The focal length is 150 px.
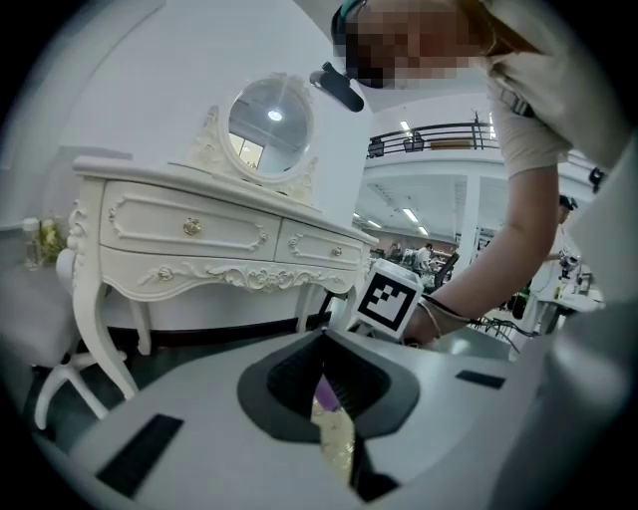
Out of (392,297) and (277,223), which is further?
(277,223)

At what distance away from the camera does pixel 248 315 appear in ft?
2.646

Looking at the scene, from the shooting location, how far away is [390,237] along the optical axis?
6.193m

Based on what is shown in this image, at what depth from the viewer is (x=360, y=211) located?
17.893 feet

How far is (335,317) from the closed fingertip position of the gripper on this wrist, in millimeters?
1313

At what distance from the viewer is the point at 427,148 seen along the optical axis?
2.274 meters

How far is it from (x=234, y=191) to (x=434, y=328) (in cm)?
40.8

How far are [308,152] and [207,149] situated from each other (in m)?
0.524

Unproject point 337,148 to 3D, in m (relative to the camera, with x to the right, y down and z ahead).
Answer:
(0.131, -0.722, 0.903)

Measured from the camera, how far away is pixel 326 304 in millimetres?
915

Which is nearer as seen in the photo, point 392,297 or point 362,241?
point 392,297

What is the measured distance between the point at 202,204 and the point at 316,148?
80.0 cm

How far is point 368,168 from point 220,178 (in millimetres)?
3477

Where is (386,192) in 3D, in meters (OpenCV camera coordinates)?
(1.943, -1.760, 3.913)

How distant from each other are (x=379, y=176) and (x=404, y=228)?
11.907 feet

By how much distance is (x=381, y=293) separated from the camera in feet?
0.521

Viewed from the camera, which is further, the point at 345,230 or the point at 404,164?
the point at 404,164

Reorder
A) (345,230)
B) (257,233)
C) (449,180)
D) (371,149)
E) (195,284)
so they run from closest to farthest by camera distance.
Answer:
(195,284) → (257,233) → (345,230) → (449,180) → (371,149)

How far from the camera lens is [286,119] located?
65.8cm

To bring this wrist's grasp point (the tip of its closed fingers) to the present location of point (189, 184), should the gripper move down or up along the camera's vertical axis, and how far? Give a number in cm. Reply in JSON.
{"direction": "up", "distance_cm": 17.7}

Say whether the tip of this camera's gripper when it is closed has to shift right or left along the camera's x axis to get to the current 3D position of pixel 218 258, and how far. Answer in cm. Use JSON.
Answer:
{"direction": "left", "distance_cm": 22.3}

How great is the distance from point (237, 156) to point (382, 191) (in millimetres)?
4247

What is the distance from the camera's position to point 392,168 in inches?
104.91

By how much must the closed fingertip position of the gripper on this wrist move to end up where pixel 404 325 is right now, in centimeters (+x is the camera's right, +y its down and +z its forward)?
(8.7, 2.5, 3.4)

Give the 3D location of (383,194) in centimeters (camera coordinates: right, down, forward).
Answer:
(188.5, -172.9, 400.1)

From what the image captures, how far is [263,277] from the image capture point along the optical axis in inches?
14.52

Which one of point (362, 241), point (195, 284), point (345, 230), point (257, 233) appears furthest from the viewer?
point (362, 241)
